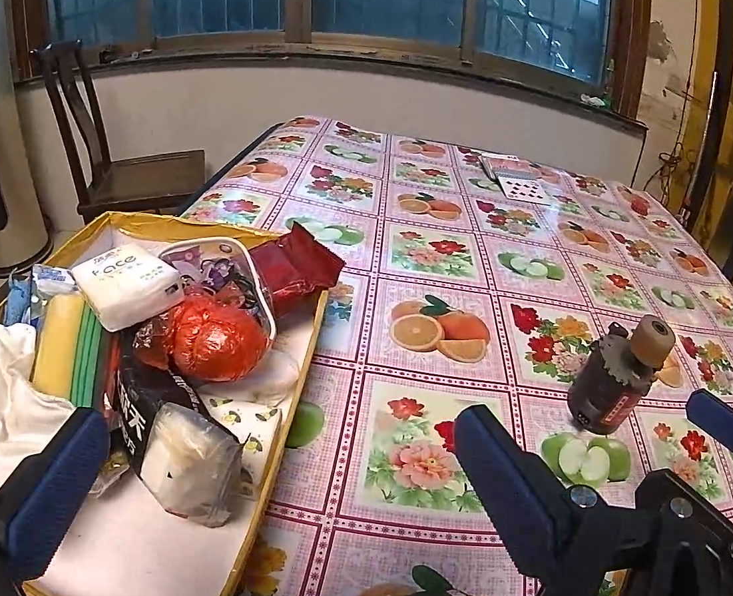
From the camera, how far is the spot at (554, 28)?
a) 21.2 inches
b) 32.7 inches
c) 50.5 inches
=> c
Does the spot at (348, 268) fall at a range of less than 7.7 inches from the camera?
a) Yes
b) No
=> b
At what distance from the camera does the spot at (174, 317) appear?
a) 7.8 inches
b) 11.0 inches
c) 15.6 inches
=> a
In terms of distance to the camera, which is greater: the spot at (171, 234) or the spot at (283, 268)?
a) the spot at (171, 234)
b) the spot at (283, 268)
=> a
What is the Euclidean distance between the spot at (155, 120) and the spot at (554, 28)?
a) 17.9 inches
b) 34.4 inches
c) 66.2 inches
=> c
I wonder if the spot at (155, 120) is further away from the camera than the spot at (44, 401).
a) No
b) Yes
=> b
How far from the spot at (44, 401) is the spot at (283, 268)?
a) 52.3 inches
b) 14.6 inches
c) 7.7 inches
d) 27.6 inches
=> c
